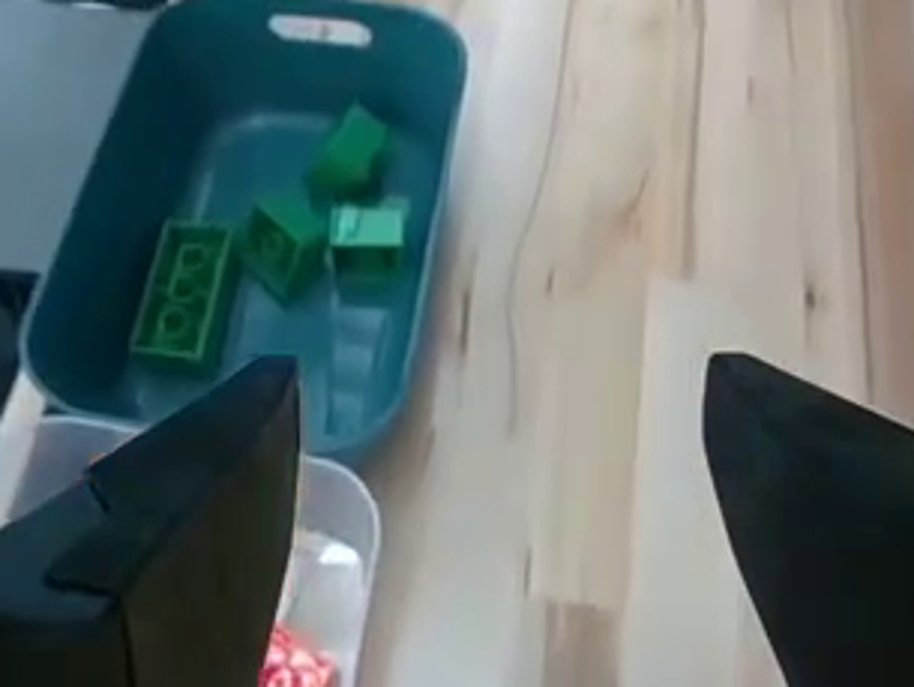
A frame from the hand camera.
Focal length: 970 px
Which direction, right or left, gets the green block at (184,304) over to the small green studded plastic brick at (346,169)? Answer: right
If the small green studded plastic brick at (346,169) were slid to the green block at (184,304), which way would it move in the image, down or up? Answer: down
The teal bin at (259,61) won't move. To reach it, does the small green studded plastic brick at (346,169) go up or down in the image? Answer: up
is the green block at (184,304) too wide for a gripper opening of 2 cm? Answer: yep
